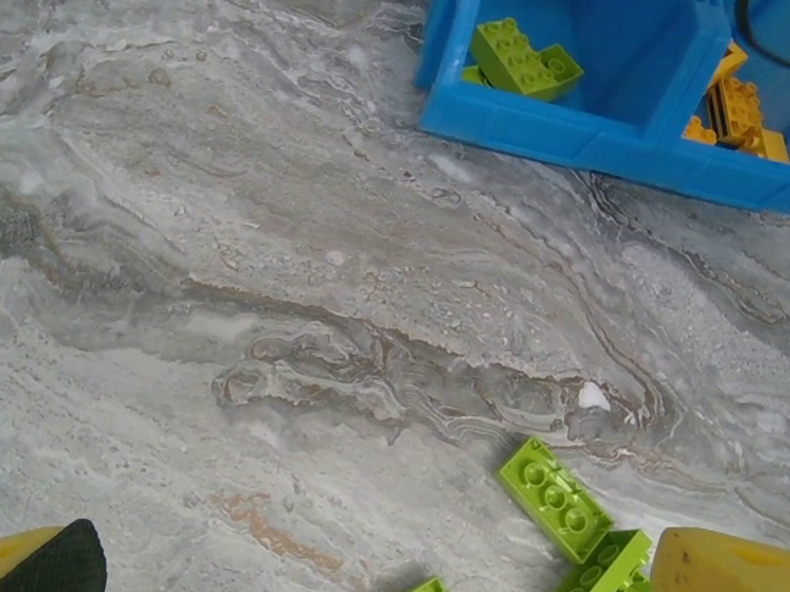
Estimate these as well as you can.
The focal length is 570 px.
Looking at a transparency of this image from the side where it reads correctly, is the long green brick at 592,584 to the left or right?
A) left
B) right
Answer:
B)
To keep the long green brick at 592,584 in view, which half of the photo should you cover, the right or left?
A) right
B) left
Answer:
B)
